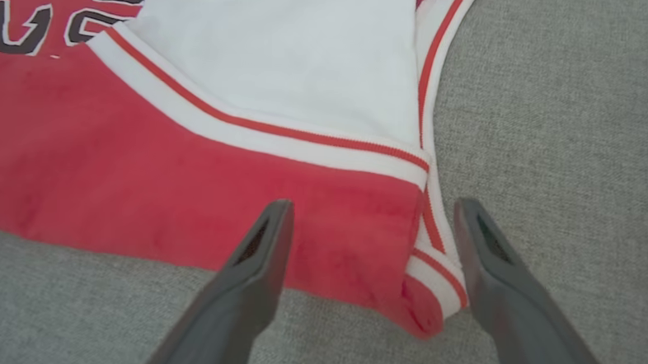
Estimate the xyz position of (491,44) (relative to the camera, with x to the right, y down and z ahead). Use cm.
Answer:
(6.9, -5.6, 15.7)

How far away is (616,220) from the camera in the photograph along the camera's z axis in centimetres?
11.8

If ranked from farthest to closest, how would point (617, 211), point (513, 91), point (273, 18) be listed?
point (273, 18) > point (513, 91) > point (617, 211)

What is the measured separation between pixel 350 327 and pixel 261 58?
109 millimetres

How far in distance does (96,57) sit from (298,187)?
0.370 feet

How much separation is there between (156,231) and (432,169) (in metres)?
0.10

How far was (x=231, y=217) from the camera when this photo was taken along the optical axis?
0.14m

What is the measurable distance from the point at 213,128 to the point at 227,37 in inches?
1.77

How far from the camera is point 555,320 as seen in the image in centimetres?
6.6

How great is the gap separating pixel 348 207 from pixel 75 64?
0.460 ft

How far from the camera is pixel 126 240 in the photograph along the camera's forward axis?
0.15m

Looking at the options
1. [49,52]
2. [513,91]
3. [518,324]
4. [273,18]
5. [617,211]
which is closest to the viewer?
[518,324]

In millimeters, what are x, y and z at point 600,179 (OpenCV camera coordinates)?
(92, -1, 124)

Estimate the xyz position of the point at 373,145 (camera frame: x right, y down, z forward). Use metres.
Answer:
(0.017, -0.012, 0.138)

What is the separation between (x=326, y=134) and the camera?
14.6 centimetres

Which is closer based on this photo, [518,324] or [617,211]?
[518,324]

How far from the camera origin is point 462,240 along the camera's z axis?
9.5 centimetres

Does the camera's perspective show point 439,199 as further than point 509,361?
Yes

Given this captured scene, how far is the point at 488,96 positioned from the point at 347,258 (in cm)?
8.1

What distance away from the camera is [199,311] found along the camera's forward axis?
0.08 m

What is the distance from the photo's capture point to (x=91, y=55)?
18.7cm

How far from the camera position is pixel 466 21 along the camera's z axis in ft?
0.55
